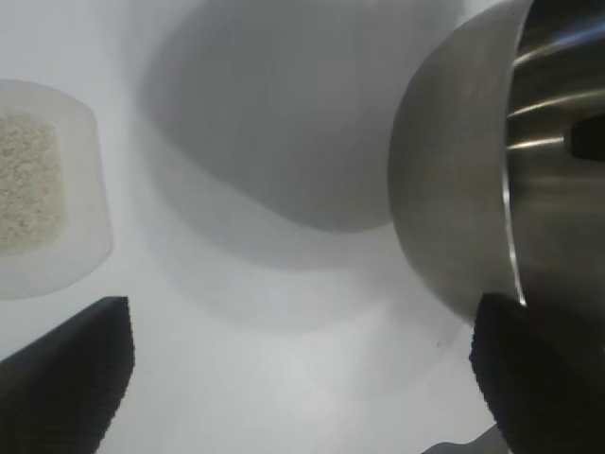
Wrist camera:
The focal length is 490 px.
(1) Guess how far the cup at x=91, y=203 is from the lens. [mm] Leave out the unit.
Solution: 253
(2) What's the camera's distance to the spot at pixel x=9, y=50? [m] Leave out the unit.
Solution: 0.220
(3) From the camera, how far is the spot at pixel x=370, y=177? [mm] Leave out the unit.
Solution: 336
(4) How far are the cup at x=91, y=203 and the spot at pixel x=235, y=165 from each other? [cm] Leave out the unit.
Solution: 8.2
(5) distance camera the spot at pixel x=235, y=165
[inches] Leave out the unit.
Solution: 11.4
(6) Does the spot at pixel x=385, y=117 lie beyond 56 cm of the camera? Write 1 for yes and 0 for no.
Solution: 0
